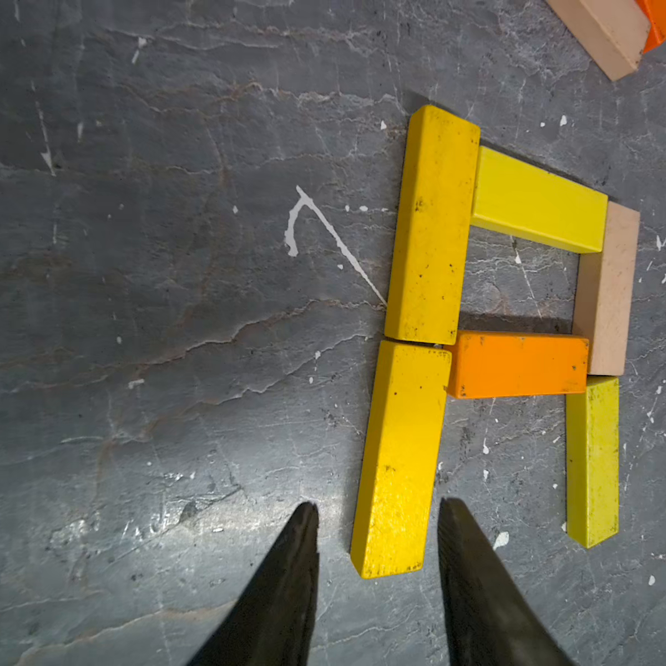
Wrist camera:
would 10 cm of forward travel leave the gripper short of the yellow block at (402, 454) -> no
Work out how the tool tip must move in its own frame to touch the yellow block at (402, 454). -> right 1.0 cm, down 2.9 cm and forward 5.2 cm
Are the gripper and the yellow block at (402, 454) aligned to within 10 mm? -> no
